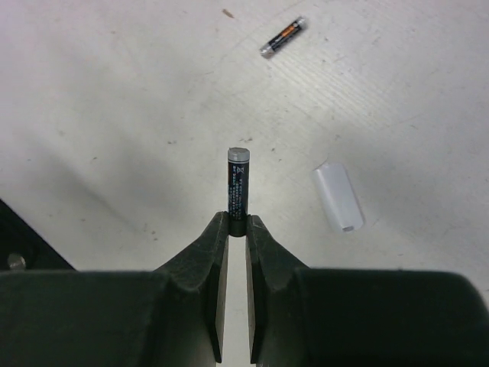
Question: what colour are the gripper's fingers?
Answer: the gripper's fingers are black.

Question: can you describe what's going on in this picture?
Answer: a gripper is at the bottom of the view with a small dark cylinder between its fingertips. below it is a pale, speckled surface with another small dark cylinder that has some orange on it, plus a whitish oblong thing off to the right.

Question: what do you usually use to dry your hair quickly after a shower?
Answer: a hair dryer

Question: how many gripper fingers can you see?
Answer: there are two gripper fingers.

Question: Depth estimate for the dark battery near column 237, row 187, please. Answer in millimetres.
Answer: 135 mm

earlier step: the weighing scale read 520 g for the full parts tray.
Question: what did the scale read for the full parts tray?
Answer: 520 g

